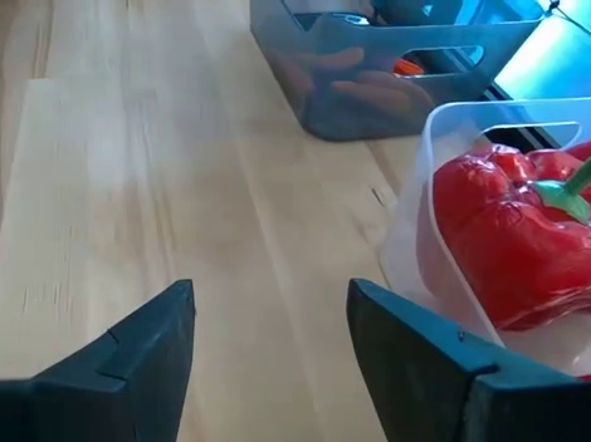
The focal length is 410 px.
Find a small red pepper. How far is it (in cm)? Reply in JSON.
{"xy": [536, 225], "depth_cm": 13.0}
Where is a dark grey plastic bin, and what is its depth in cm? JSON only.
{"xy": [335, 48], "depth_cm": 22.5}
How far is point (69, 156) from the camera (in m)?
0.24
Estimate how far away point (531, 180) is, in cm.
14.4
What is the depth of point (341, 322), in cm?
19.4
